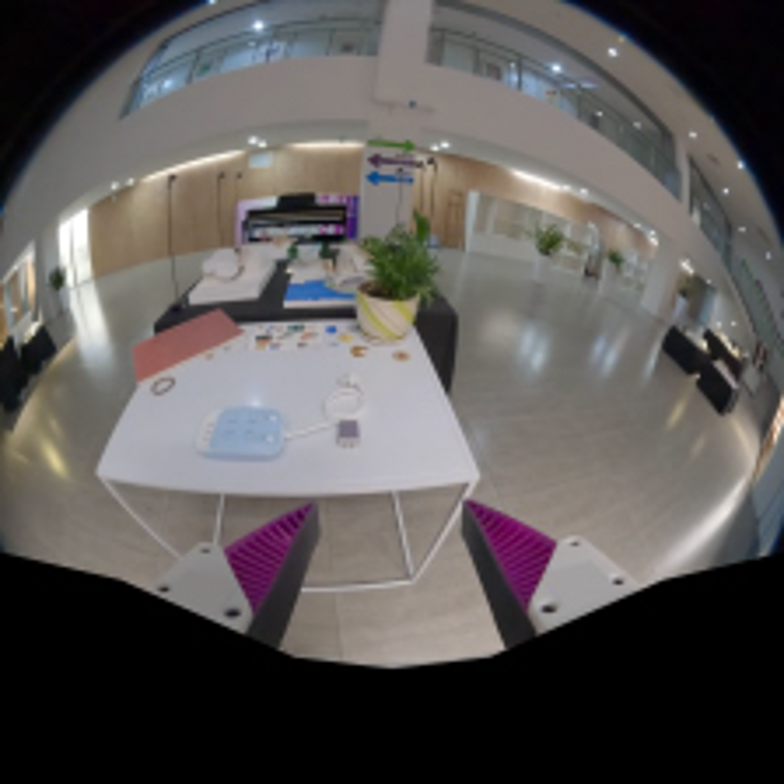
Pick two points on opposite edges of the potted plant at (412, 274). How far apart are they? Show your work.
True size: about 16.6 cm
Endpoints: (372, 274), (435, 274)
Size in pixels = 435 - 372 = 63 px
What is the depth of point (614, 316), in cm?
435.6
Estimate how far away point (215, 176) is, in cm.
389.7
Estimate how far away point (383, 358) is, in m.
0.82
